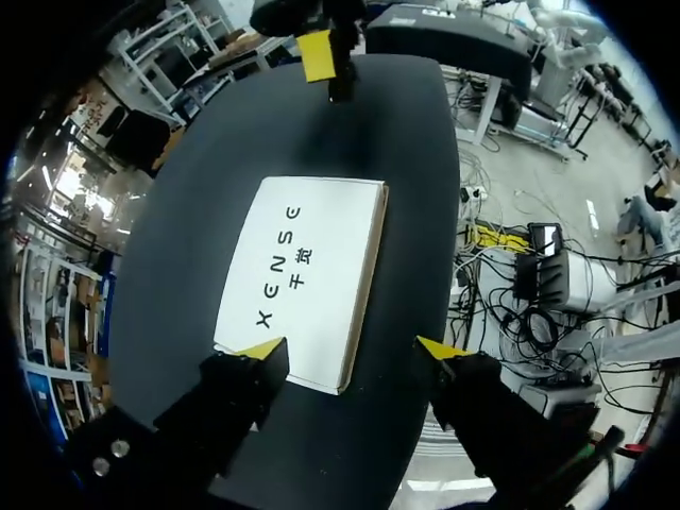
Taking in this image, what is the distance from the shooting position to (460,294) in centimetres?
87.3

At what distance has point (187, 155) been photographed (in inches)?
15.37

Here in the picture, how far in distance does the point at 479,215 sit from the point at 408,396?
105.4 centimetres

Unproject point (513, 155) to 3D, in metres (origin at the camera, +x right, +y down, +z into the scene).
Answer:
(1.079, -0.705, 1.051)

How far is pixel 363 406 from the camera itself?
191 mm

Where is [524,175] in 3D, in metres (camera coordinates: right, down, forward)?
(1.092, -0.544, 1.003)

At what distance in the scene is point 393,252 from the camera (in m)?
0.233

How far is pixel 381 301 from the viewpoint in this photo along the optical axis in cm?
22.0

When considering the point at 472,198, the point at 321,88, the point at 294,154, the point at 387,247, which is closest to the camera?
the point at 387,247

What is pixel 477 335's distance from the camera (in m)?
0.754

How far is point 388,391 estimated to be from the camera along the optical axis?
0.630 feet

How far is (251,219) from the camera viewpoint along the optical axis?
229mm

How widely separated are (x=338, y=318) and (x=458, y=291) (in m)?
0.853

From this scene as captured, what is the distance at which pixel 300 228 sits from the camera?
212mm

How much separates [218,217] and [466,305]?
91.2cm

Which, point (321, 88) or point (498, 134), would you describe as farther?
point (498, 134)

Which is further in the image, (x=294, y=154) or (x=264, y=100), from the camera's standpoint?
(x=264, y=100)

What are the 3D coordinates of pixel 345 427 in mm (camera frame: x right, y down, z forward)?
(-4, 172, 187)

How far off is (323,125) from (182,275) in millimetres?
332

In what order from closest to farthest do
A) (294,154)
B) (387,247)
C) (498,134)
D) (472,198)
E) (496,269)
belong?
(387,247), (294,154), (496,269), (472,198), (498,134)

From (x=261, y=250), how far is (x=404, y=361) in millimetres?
179

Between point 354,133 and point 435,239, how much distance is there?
0.663ft

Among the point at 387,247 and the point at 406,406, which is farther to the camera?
the point at 387,247
